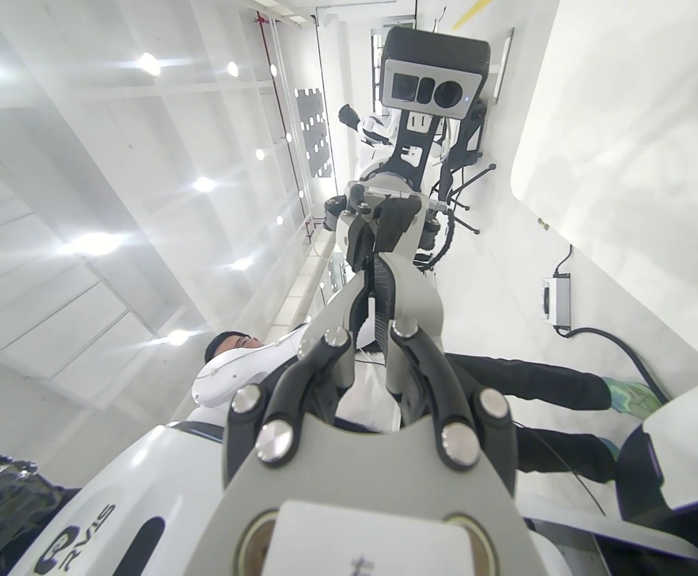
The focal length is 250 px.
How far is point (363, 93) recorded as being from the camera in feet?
18.727

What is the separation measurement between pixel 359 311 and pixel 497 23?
3287 millimetres

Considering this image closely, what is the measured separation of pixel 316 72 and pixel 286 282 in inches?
198.57

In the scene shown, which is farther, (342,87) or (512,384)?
(342,87)

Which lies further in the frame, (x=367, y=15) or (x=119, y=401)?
(x=367, y=15)

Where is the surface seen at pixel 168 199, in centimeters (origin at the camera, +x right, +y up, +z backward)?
(-316.8, 109.6, -381.7)

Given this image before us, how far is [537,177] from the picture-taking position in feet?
1.205

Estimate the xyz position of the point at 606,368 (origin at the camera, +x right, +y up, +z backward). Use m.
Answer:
(0.990, -0.414, -1.016)

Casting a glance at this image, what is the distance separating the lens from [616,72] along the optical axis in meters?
0.241

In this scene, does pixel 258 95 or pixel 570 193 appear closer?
pixel 570 193

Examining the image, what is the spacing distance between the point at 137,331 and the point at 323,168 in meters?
5.088

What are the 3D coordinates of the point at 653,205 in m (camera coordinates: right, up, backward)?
(0.237, 0.053, -0.203)

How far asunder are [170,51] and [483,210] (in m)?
5.368

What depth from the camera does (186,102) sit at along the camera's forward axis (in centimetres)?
400.2

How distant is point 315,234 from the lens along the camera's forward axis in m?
6.923

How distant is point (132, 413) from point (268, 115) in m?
6.074

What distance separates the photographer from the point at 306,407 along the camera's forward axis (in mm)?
69

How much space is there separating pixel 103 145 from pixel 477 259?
4893 millimetres

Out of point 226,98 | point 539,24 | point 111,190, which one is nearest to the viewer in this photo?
point 539,24

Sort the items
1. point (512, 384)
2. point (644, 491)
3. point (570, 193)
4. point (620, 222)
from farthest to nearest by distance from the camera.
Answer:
point (512, 384) → point (644, 491) → point (570, 193) → point (620, 222)

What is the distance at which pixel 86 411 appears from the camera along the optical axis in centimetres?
314.1

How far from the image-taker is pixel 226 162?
15.192 ft

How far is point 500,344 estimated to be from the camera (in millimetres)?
1959
